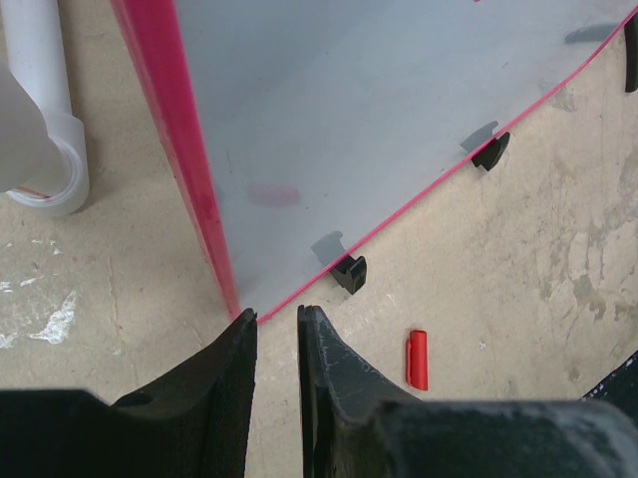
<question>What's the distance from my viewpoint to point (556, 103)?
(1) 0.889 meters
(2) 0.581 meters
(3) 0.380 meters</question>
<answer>3</answer>
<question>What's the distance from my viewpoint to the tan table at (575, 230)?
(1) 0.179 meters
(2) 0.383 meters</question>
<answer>2</answer>
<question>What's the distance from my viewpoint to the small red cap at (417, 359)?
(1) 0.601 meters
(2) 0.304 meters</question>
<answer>2</answer>
